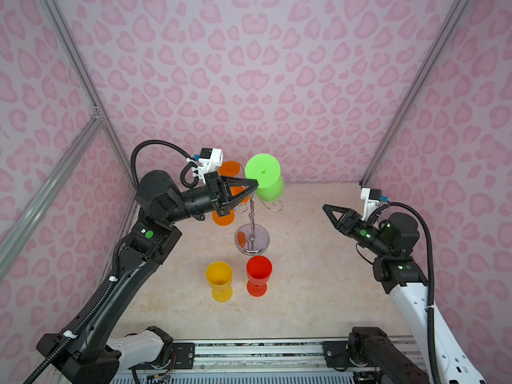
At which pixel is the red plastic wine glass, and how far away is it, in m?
(259, 268), 0.771 m
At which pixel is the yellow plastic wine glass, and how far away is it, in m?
(219, 274), 0.808 m
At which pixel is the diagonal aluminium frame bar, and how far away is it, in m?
(75, 152), 0.779 m
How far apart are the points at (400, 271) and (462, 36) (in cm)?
75.3
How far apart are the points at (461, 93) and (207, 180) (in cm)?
84.4
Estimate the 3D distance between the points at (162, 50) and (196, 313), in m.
0.907
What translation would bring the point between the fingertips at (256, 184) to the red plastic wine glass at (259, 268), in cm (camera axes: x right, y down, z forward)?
2.9, 25.0, 26.7
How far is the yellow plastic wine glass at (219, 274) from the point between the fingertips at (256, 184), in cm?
42.4
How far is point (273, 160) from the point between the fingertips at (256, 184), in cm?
6.0
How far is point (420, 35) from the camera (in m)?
0.775
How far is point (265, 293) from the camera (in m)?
0.877
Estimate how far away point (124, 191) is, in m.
1.167
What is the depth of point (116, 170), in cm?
109.6
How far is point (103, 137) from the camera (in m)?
0.989
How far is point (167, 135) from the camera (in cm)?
104.9
